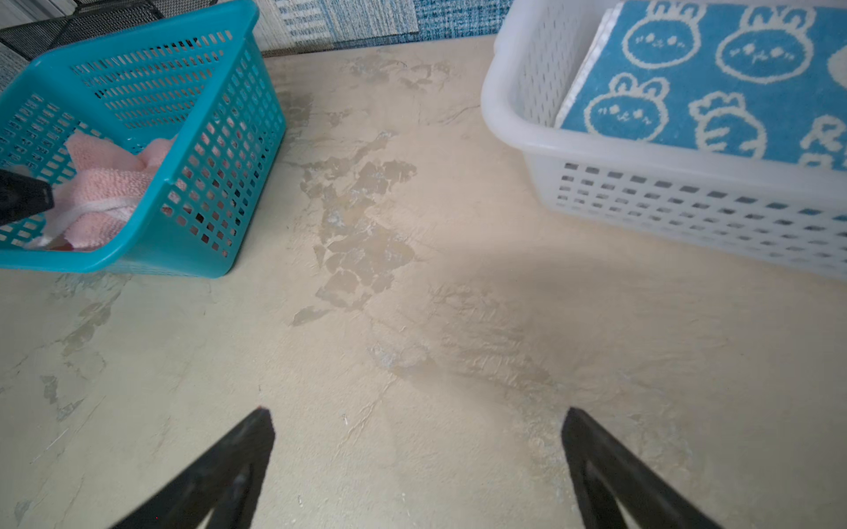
The distance separating the folded blue towel at (x=715, y=77) from the fingertips is 28.9 centimetres.
